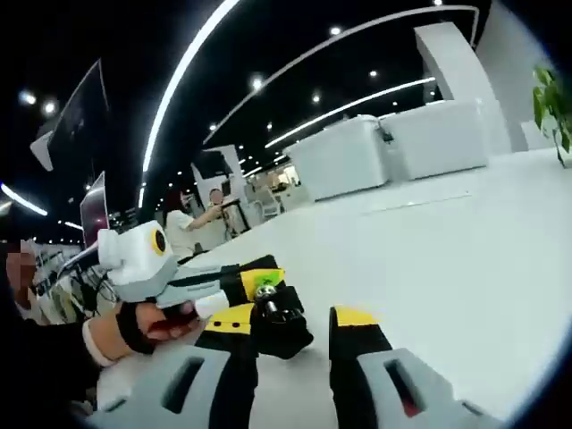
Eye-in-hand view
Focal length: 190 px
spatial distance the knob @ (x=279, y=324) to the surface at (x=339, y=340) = 41mm
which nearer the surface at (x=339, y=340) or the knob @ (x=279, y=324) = the surface at (x=339, y=340)
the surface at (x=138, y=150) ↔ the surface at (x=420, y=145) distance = 4243mm
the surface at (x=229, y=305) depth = 151mm
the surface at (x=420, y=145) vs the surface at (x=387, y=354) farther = the surface at (x=420, y=145)
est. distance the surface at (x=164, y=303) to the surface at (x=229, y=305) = 62mm
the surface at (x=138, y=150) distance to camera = 2619mm
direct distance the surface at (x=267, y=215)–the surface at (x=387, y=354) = 3370mm
